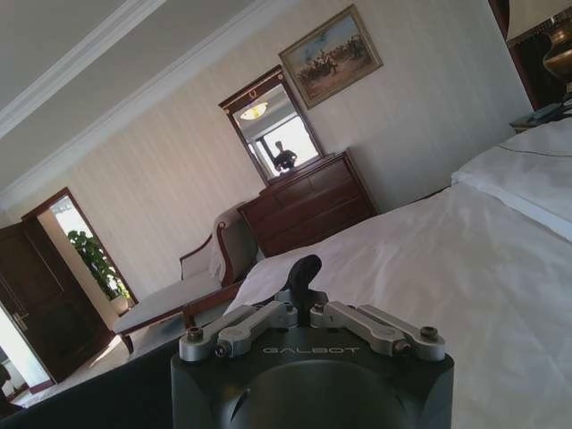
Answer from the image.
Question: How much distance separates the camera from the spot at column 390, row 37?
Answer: The depth is 123 in.

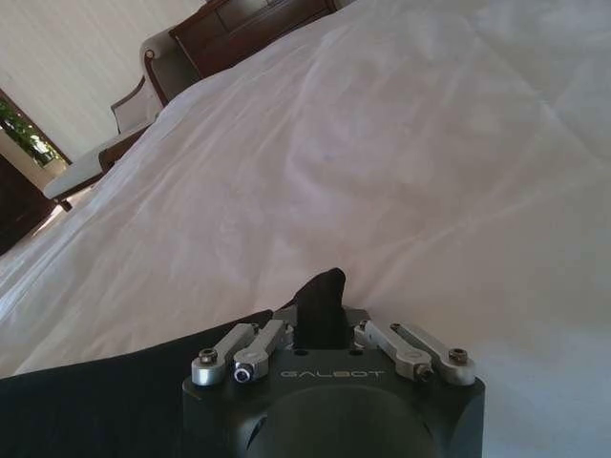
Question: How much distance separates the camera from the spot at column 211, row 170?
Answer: The depth is 22 in.

